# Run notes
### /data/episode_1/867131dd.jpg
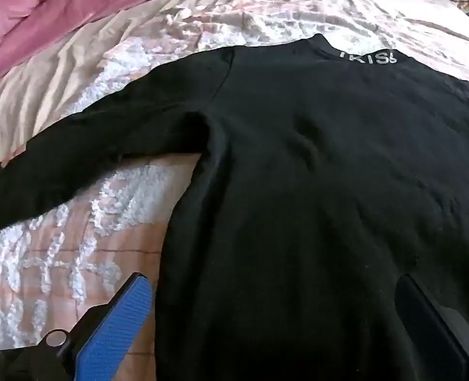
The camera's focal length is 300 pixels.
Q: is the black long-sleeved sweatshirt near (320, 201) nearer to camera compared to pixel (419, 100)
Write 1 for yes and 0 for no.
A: 1
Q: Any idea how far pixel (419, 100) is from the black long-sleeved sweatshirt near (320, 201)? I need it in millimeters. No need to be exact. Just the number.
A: 227
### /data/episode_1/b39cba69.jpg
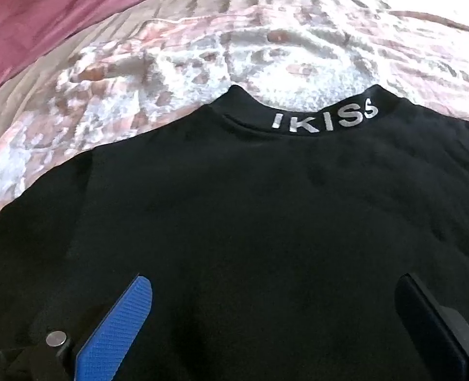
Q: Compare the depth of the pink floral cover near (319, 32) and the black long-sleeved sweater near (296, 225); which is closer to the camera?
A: black long-sleeved sweater
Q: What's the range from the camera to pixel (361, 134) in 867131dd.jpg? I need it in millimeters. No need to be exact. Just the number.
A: 268
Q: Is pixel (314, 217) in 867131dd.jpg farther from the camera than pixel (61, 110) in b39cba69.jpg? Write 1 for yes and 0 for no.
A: 0
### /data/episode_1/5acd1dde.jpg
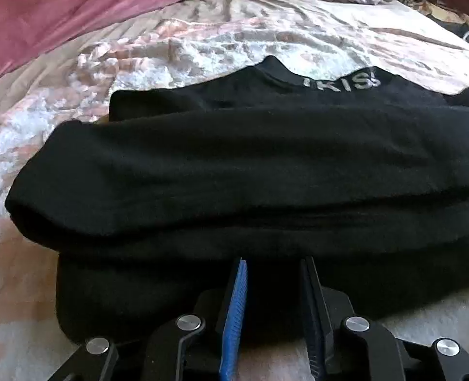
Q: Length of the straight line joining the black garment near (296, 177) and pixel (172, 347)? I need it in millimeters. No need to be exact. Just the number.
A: 90
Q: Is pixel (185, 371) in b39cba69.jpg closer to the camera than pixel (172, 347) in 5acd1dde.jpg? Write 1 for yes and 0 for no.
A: 0
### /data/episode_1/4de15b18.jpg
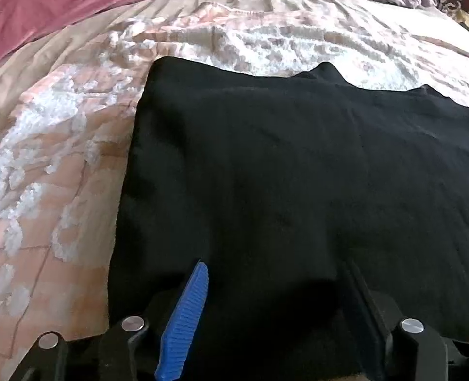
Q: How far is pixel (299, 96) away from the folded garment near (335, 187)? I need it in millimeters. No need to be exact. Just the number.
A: 90
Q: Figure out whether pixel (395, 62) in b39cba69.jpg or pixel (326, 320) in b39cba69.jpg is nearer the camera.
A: pixel (326, 320) in b39cba69.jpg
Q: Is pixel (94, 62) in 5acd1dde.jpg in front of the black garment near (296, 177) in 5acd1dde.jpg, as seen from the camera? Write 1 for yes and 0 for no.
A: 0
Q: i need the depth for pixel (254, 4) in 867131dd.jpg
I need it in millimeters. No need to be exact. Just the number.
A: 544
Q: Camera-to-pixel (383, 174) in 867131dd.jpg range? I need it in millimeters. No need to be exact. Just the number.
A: 233
